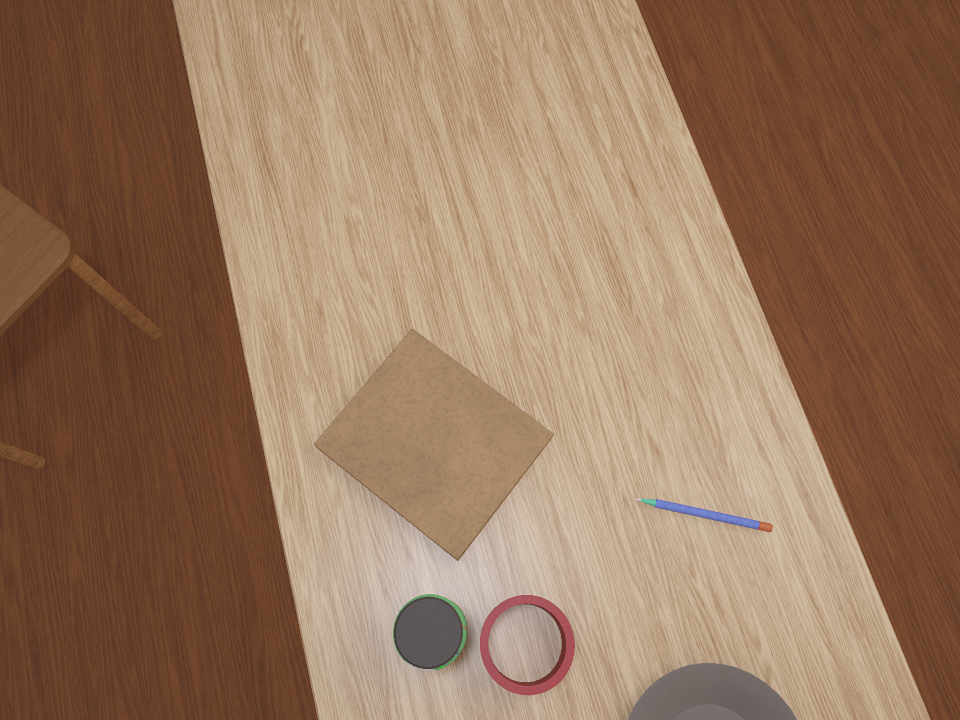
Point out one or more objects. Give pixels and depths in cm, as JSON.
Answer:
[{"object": "box", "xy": [434, 443], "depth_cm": 88.1}, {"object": "jar", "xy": [430, 632], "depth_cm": 71.6}]

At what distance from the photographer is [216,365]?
189.6 centimetres

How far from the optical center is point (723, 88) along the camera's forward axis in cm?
211.9

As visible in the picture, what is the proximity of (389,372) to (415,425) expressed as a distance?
6.7cm

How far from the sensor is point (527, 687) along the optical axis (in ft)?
2.569

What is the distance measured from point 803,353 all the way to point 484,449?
1.273 m

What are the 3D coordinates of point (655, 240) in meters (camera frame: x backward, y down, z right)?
(-0.977, -0.143, 0.210)

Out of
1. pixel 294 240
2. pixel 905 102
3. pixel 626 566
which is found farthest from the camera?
pixel 905 102

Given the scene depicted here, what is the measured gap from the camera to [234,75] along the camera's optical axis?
1.048 meters

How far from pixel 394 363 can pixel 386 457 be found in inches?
4.17

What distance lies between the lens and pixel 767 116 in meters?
2.094

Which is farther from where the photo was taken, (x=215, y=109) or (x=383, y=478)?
(x=215, y=109)

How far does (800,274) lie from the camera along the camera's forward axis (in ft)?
6.437

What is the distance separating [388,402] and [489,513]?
0.163 meters

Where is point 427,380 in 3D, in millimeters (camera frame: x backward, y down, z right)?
(-902, 23, -58)

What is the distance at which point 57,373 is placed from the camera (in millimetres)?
1890

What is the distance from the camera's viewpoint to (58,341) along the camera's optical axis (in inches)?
75.35
